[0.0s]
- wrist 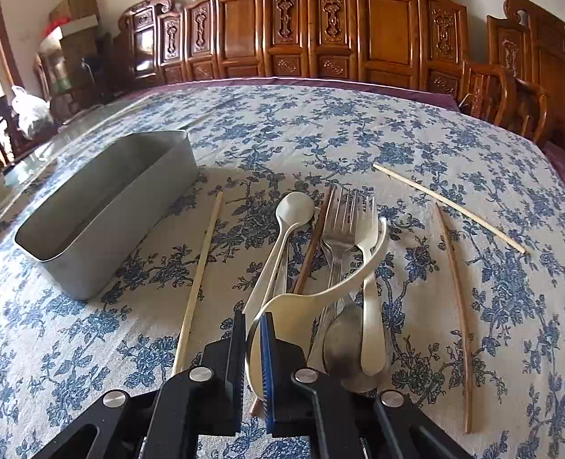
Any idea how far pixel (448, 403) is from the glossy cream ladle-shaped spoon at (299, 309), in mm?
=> 112
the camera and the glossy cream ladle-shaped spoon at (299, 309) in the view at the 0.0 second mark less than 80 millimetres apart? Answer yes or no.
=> no
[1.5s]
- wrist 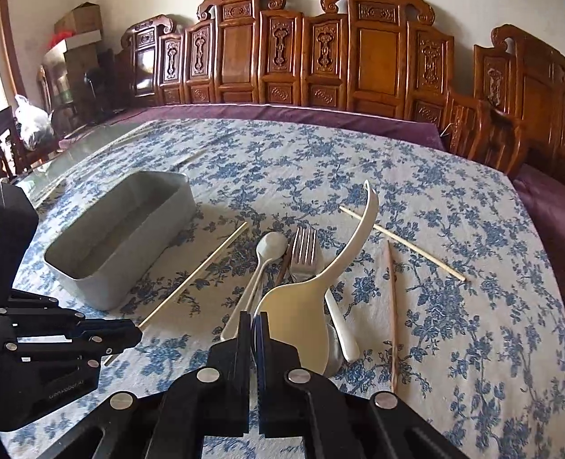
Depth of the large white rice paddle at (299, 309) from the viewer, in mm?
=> 148
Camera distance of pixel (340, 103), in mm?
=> 1163
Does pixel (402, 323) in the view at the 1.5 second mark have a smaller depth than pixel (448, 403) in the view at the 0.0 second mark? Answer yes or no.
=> no
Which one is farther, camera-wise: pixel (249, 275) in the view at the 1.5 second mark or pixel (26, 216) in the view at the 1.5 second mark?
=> pixel (249, 275) in the view at the 1.5 second mark
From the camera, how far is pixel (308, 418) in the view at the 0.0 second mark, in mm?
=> 62
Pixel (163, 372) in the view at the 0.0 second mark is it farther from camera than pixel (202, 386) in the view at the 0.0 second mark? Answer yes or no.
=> yes
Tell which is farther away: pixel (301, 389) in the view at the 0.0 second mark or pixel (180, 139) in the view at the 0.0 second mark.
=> pixel (180, 139) in the view at the 0.0 second mark
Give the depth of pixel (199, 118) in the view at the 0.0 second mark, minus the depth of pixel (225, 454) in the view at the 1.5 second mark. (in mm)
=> 312
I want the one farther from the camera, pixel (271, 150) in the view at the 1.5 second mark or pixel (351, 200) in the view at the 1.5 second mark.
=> pixel (271, 150) in the view at the 1.5 second mark
